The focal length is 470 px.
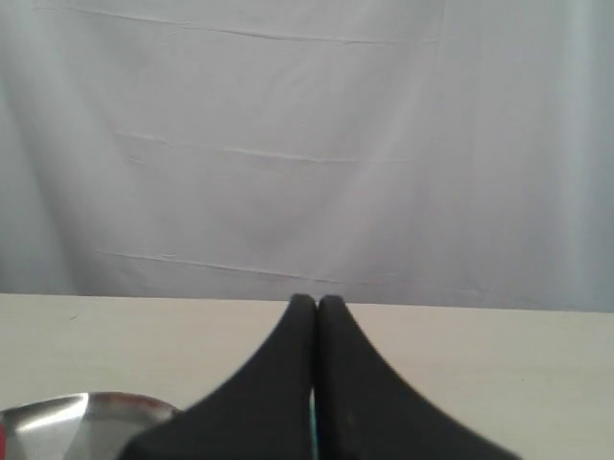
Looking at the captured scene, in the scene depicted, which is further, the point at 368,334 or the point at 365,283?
the point at 365,283

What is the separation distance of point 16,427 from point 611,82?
0.970 meters

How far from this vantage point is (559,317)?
66.9cm

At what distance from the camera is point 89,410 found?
464 mm

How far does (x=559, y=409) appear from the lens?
1.568ft

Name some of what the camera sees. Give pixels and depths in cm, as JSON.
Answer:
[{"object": "plate", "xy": [67, 413], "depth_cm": 46.1}]

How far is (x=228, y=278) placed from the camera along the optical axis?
1.055 metres

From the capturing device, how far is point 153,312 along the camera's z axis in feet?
2.269

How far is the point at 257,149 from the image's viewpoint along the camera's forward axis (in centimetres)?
96.3

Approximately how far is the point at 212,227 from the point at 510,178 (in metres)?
0.608

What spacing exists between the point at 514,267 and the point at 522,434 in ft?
1.840

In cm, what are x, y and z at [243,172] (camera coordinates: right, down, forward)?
(-13.0, -8.1, 97.9)

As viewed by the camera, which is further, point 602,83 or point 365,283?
point 365,283

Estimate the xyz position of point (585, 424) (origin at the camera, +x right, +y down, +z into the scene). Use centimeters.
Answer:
(26.9, 20.5, 45.7)

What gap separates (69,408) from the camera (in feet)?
1.521

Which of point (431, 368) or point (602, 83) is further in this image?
point (602, 83)

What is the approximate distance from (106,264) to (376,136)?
0.647m

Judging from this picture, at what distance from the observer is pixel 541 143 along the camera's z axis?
0.872 meters
